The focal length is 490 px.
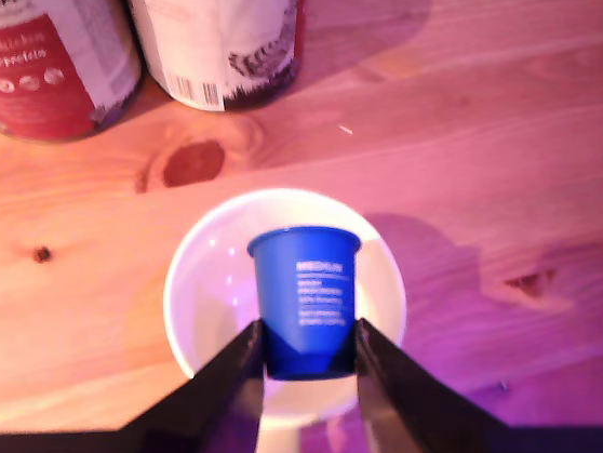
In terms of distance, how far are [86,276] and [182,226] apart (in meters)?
0.053

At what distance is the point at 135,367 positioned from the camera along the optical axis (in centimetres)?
22.5

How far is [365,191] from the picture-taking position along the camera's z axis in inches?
10.81

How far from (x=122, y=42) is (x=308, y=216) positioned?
5.56 inches

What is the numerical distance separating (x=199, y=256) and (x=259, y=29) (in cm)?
11.9

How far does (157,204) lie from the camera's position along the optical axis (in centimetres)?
26.0

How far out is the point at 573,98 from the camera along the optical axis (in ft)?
1.027

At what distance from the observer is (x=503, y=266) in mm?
262

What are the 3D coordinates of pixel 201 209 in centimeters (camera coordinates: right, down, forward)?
(-5.4, -0.9, 26.1)

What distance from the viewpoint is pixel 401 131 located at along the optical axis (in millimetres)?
294

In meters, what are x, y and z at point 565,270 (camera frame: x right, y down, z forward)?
(0.139, 0.023, 0.263)

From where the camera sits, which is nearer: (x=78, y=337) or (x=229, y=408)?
(x=229, y=408)

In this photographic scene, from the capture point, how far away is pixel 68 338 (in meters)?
0.228

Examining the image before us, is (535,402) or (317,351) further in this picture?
(535,402)

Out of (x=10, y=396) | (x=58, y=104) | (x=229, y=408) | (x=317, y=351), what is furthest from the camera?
(x=58, y=104)

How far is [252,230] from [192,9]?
102mm

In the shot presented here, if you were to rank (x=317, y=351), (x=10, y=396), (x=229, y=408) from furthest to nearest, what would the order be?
(x=10, y=396)
(x=317, y=351)
(x=229, y=408)

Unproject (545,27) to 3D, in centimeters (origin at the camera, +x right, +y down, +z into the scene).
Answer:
(16.5, -13.5, 33.8)

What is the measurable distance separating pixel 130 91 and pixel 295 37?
97 millimetres

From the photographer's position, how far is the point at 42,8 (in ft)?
0.638

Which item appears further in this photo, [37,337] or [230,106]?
[230,106]

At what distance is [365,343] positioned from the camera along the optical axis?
4.35 inches

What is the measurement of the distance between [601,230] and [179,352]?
0.787ft
